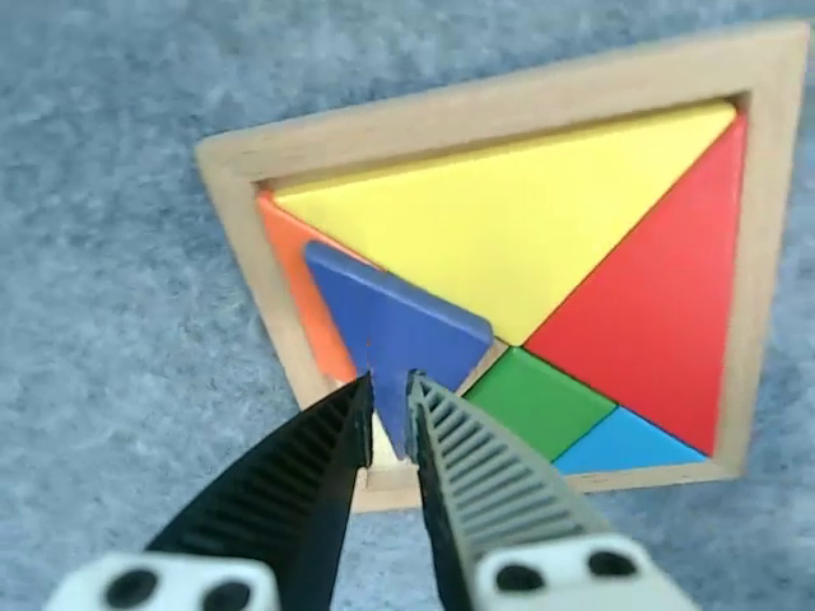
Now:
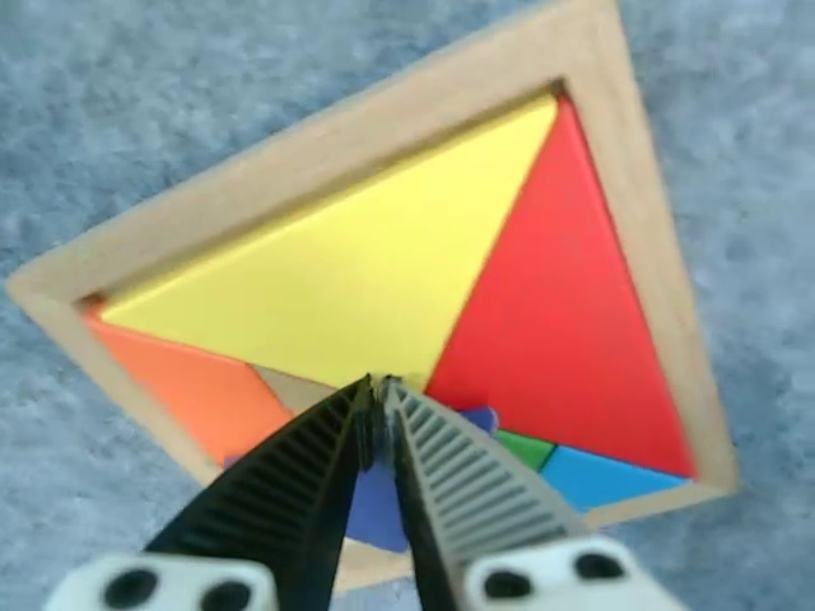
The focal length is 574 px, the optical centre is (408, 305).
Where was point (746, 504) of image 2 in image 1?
[734, 494]
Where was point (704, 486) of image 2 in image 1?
[715, 467]
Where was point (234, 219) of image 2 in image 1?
[433, 142]
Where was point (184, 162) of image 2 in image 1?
[394, 81]
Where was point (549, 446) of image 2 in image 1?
[612, 405]
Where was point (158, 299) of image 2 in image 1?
[334, 197]
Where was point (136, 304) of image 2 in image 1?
[312, 197]
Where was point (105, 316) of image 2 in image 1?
[277, 199]
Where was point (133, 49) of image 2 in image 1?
out of view
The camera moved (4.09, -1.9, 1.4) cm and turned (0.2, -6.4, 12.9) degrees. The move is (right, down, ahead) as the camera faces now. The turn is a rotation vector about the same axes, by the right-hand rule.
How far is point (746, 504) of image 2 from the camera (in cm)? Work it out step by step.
Same point in image 1: (734, 494)
Lens distortion: small
Corrected for the turn = (734, 494) rotated by (-0.2, 6.4, -12.9) degrees = (863, 420)
Shift in x = 863 - 746 = 117 px
Pixels from centre = 863 - 408 = 455 px
Depth = (focal length · move right - pixels from centre · move ahead) / shift = (574 · 4.09 - 455 · 1.4) / 117 = (2347.66 - 637) / 117 = 1710.66 / 117 = 14.6 cm
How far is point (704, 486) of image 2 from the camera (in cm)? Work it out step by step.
Same point in image 1: (715, 467)
Lens distortion: small
Corrected for the turn = (715, 467) rotated by (-0.2, 6.4, -12.9) degrees = (835, 396)
Shift in x = 835 - 704 = 131 px
Pixels from centre = 835 - 408 = 427 px
Depth = (focal length · move right - pixels from centre · move ahead) / shift = (574 · 4.09 - 427 · 1.4) / 131 = (2347.66 - 597.8) / 131 = 1749.86 / 131 = 13.4 cm
